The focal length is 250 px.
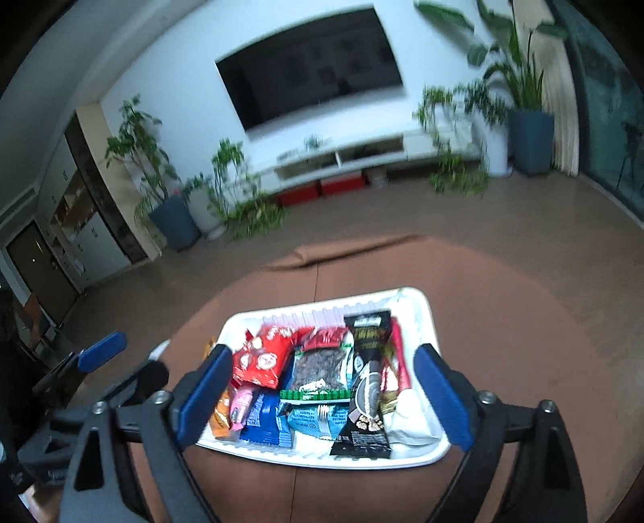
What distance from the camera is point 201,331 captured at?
1.365 feet

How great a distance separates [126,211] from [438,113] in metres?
3.336

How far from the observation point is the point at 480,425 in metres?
0.054

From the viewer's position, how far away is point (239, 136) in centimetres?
187.2

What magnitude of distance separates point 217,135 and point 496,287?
240.7 cm

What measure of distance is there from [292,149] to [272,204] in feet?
1.764

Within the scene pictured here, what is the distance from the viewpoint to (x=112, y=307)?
83.25 inches

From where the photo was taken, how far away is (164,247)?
8.688ft

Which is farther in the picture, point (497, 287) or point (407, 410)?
point (497, 287)

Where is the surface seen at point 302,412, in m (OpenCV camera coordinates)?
(-0.019, 0.129, 0.211)

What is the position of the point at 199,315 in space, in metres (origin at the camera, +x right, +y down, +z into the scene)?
(-0.255, 0.075, 0.458)

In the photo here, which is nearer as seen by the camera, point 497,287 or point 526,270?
point 497,287

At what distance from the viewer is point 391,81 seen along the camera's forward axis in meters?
1.445

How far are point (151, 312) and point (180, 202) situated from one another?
43.61 inches

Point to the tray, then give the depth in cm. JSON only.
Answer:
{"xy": [418, 309], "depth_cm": 26.5}

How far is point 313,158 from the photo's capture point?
1.948 metres

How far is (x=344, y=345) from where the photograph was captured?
0.252 m

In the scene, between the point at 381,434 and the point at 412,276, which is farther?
the point at 412,276
